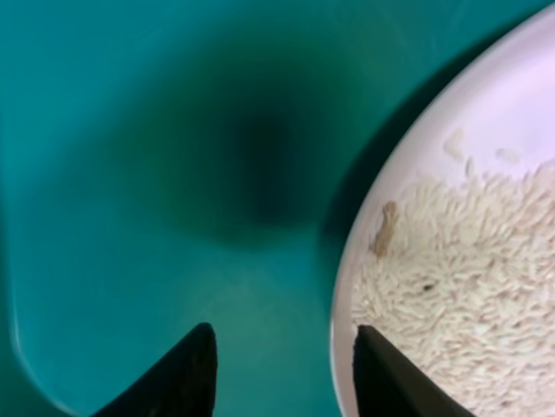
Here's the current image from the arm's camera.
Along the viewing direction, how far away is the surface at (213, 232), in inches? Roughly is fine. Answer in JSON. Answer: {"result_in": 5}
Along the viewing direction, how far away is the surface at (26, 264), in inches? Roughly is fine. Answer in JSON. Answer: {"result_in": 5}
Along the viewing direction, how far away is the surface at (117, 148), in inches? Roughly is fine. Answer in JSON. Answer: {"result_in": 5}
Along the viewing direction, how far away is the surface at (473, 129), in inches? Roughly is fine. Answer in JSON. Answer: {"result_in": 4}
